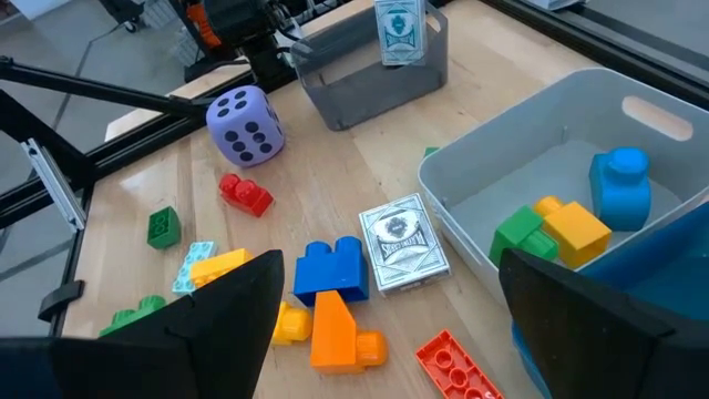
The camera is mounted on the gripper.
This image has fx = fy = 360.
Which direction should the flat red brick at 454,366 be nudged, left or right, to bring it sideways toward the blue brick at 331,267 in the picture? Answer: Left.
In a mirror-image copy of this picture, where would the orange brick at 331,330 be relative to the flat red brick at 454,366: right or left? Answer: Right.
